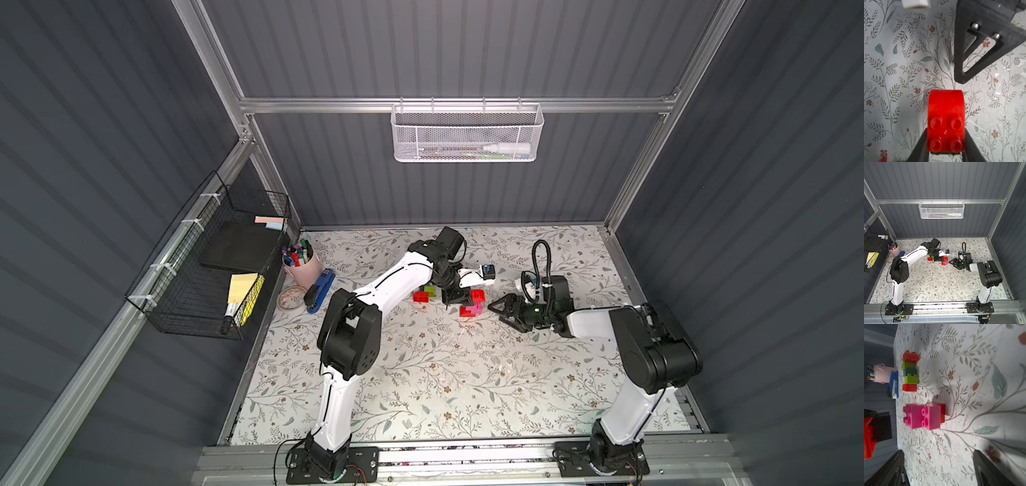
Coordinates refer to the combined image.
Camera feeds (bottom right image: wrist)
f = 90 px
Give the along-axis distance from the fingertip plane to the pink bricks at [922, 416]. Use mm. 49 mm.
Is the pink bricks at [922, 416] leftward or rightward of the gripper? Left.
